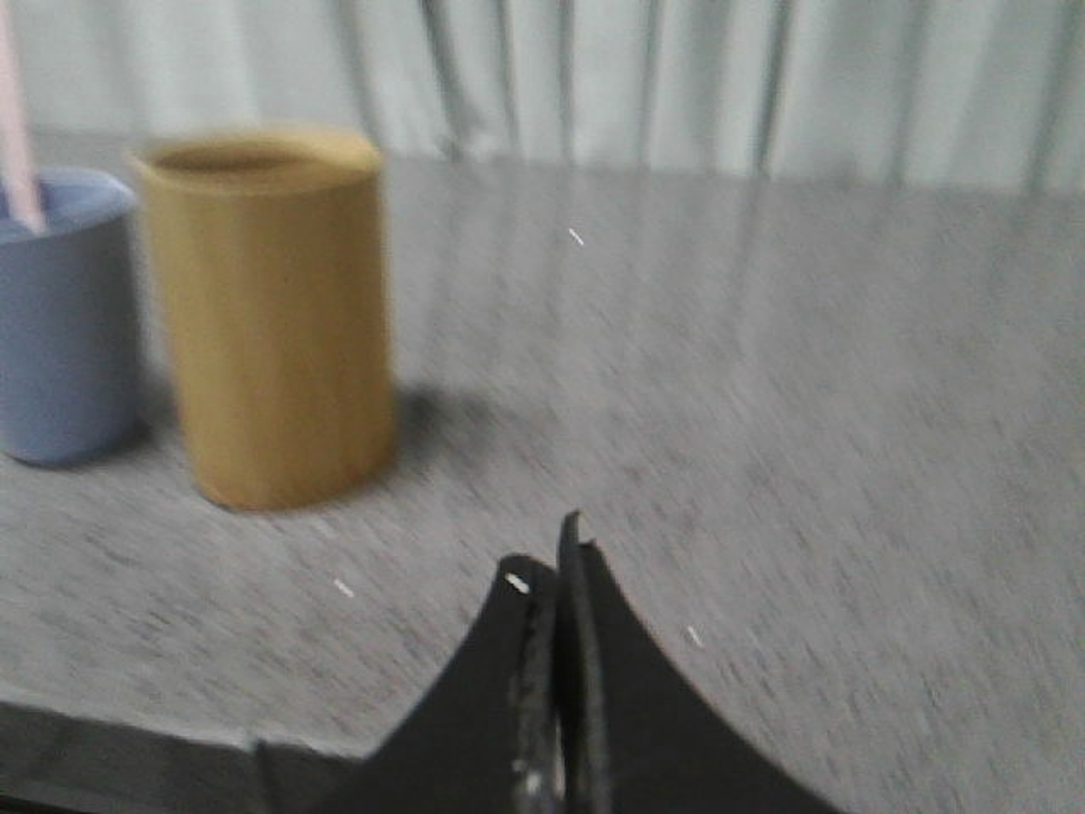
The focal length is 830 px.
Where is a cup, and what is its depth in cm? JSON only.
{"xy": [60, 312], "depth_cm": 30.7}
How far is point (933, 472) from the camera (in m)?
0.34
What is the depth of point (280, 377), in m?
0.29
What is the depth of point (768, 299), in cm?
49.7
